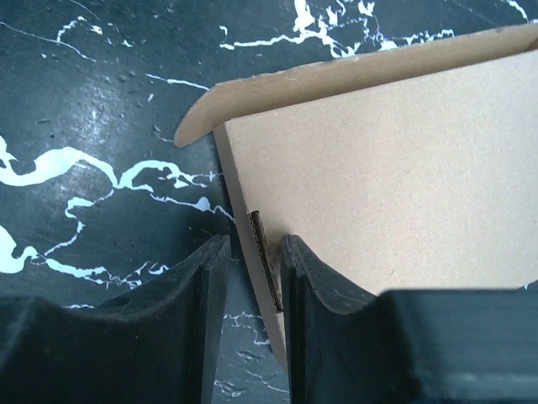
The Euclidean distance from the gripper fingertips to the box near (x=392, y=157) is 86 mm.
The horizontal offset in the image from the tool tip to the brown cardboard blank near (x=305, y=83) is 28 mm to the right.
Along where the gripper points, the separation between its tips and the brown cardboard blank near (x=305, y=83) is 73 mm.
